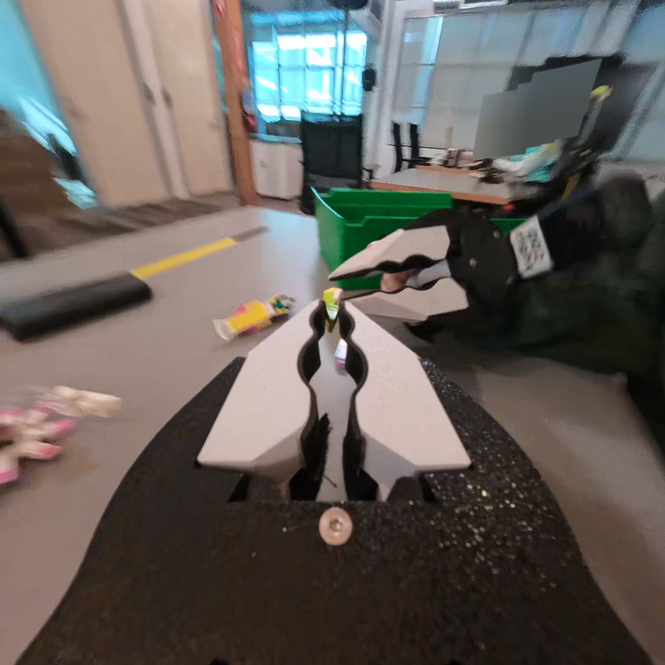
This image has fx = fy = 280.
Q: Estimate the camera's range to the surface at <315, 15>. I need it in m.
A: Around 4.307 meters.
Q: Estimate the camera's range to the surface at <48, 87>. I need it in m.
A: Around 2.666 meters.
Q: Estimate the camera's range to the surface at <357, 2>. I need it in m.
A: Around 2.570 meters.
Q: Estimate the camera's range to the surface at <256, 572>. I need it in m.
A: Around 0.044 meters.
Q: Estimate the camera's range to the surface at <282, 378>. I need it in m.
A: Around 0.087 meters.
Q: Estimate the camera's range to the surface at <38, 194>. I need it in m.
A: Around 2.808 meters.
